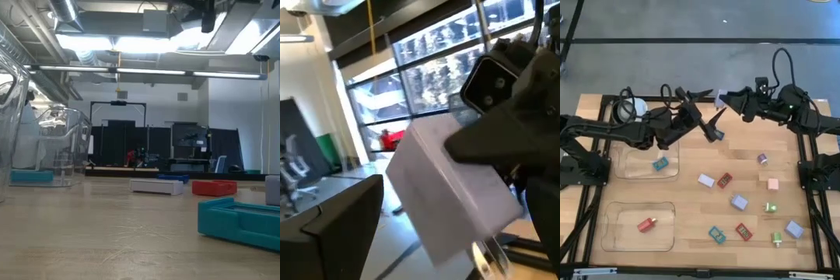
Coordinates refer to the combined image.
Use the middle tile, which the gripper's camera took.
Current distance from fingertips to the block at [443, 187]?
approximately 0.011 m

